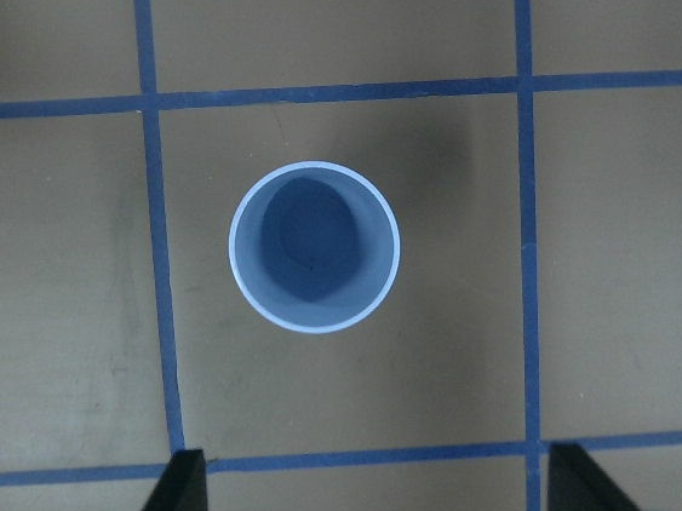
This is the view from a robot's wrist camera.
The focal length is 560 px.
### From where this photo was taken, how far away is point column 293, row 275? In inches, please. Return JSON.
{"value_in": 13.5}

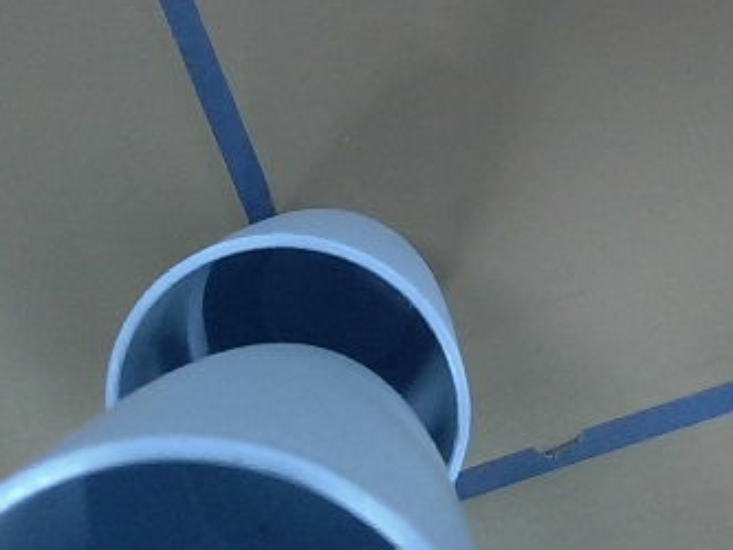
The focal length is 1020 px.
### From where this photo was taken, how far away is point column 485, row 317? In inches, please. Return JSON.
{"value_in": 12.5}

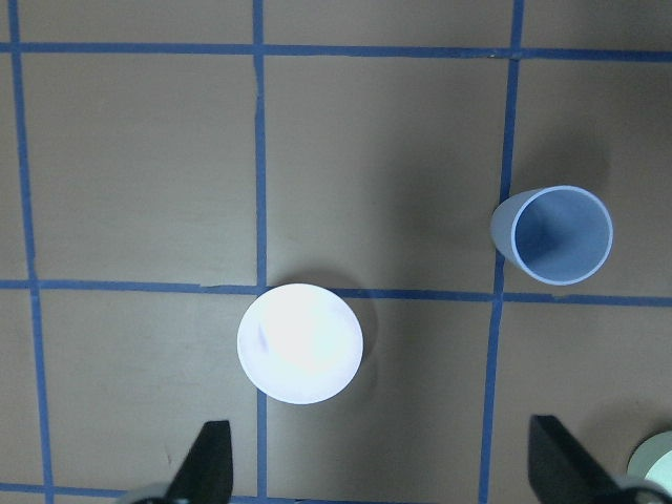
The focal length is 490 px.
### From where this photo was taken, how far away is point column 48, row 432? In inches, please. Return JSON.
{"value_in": 21.2}

